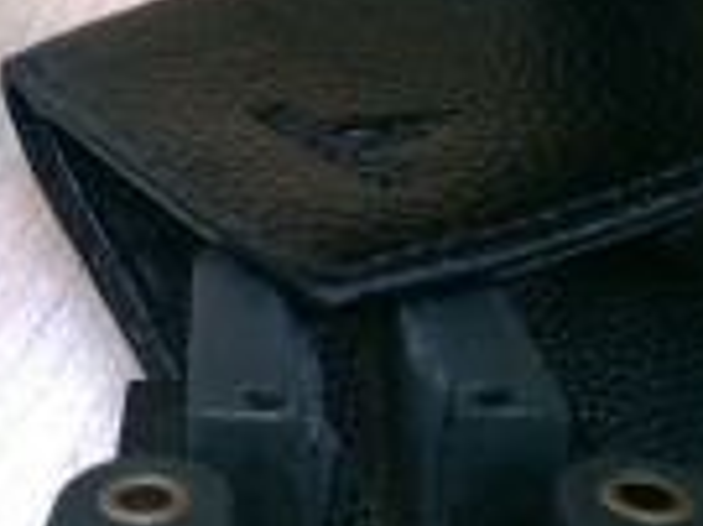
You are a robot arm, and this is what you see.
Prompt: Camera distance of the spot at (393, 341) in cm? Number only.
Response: 8.8

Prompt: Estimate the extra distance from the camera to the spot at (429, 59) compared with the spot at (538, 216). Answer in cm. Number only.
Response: 2.9

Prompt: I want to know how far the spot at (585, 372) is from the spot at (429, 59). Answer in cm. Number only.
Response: 4.5

